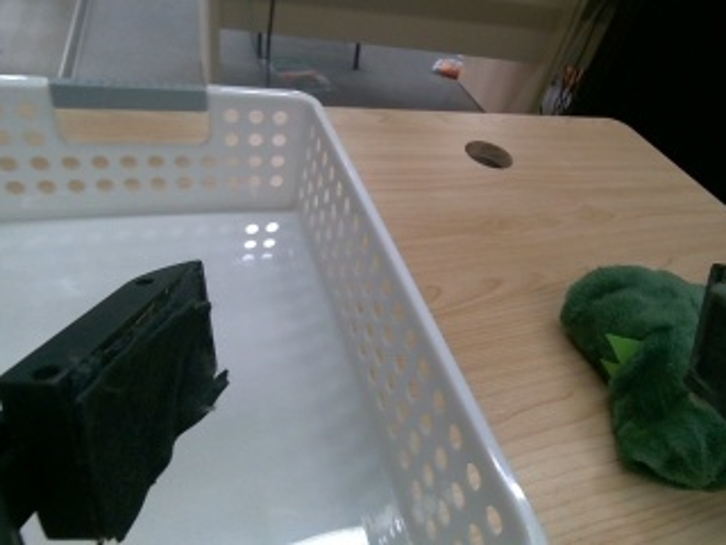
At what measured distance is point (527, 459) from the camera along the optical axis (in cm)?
24.9

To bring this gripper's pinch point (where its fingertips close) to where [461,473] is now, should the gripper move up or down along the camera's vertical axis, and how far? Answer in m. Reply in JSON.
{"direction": "down", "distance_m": 0.065}

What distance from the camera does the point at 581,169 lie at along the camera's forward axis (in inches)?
19.69

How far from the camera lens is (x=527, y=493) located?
23.6 cm

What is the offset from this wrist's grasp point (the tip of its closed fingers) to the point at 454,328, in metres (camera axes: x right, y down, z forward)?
(0.040, 0.028, 0.196)

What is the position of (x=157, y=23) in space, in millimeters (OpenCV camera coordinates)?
(-865, -1054, 2150)

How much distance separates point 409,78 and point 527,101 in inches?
23.32

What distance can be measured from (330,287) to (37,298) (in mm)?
154

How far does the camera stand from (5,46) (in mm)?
1772

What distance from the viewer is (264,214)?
35.2cm

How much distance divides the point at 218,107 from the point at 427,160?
209 mm

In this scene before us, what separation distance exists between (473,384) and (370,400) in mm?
66

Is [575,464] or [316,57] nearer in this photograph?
[575,464]

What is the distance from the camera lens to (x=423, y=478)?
0.202 meters

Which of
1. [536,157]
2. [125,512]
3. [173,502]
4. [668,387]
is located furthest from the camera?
[536,157]

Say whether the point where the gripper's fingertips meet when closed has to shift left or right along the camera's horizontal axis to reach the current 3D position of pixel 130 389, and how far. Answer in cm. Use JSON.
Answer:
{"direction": "left", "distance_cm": 4.9}

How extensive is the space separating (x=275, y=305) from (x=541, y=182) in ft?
0.978

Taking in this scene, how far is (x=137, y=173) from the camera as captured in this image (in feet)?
1.030

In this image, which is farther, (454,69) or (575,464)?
(454,69)

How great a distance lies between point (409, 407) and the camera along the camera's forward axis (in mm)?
210

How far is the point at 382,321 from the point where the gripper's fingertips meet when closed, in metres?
0.121

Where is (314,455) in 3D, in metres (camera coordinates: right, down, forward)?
(-0.022, 0.086, 0.234)

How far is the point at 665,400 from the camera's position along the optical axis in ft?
0.793

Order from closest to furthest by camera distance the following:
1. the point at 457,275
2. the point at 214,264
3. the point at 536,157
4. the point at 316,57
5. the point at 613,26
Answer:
the point at 214,264 < the point at 457,275 < the point at 536,157 < the point at 613,26 < the point at 316,57

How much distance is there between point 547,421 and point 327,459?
12.5cm

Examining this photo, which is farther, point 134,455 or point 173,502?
point 173,502

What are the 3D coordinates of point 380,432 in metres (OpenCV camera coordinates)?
(0.009, 0.078, 0.240)
